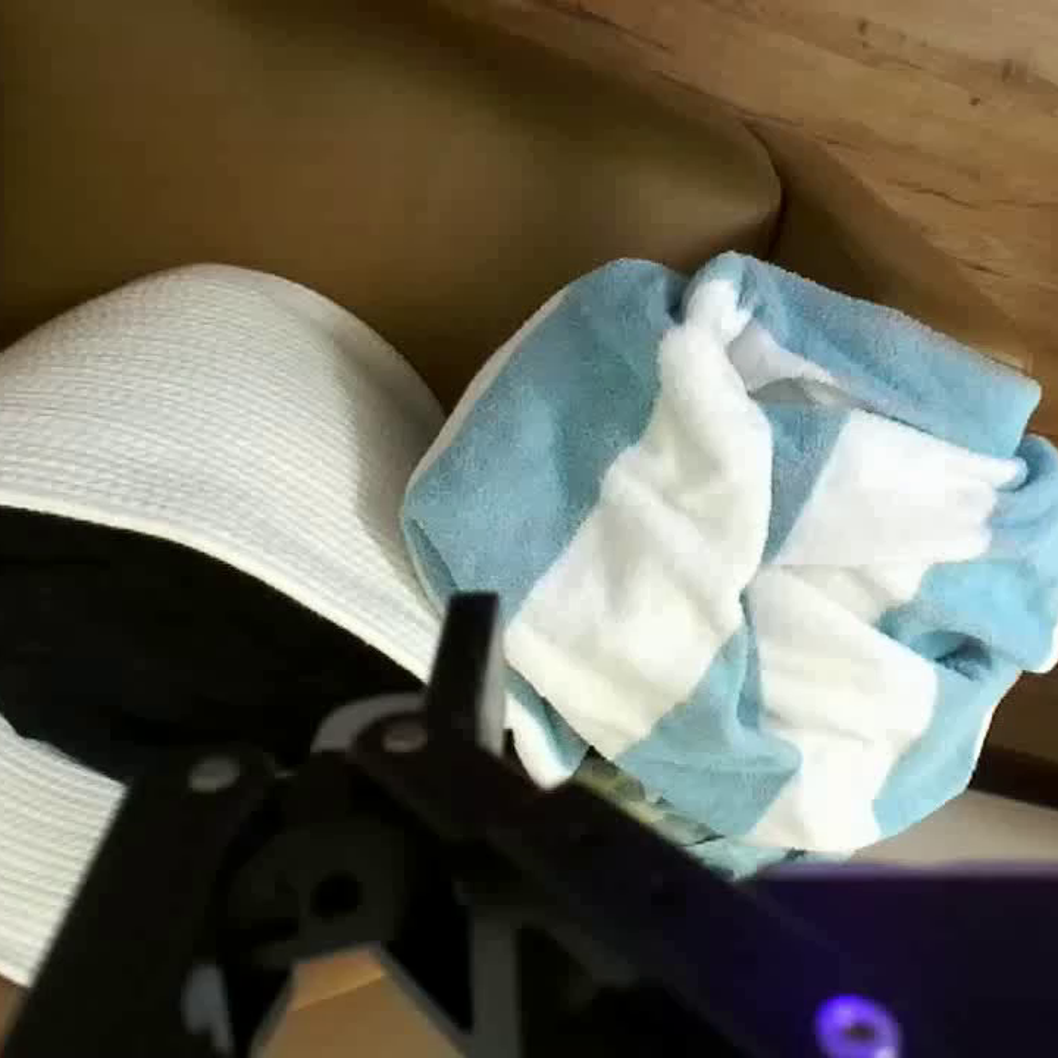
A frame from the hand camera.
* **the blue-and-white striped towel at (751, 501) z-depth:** 53.8 centimetres
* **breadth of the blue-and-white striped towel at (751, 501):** 36.8 centimetres
